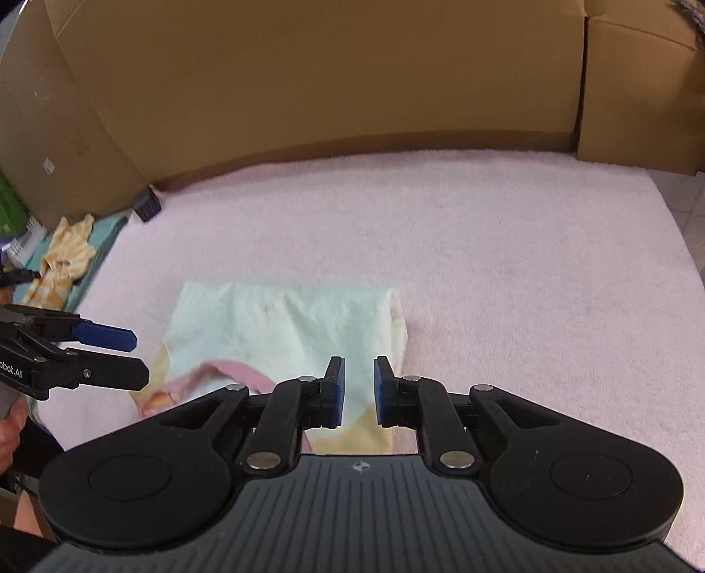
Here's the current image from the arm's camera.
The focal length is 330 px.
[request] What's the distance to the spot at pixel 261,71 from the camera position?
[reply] 280 millimetres
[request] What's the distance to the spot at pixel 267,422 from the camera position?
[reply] 72 millimetres
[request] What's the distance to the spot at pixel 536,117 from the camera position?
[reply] 259 millimetres
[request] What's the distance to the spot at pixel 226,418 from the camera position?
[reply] 71 millimetres
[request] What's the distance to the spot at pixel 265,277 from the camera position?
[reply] 301 millimetres
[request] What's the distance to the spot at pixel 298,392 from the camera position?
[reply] 89 millimetres
